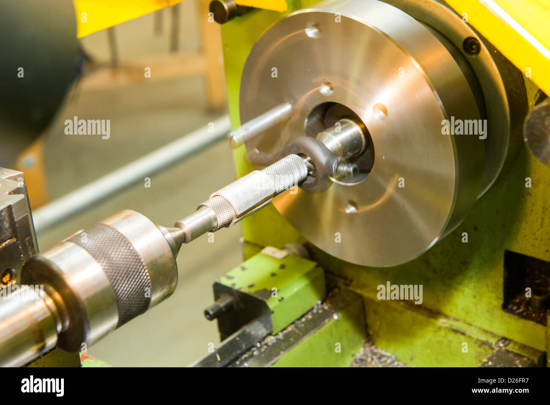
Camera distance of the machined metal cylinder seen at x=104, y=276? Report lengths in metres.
0.495 metres.
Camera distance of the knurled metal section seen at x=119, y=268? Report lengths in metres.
0.499 metres.
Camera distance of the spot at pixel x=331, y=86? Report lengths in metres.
0.563 metres.
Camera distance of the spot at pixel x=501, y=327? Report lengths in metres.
0.606 metres.
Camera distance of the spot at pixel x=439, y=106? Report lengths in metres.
0.536 metres.
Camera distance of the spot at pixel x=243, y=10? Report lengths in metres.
0.618 metres.
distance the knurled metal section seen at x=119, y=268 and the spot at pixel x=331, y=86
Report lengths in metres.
0.165 metres.
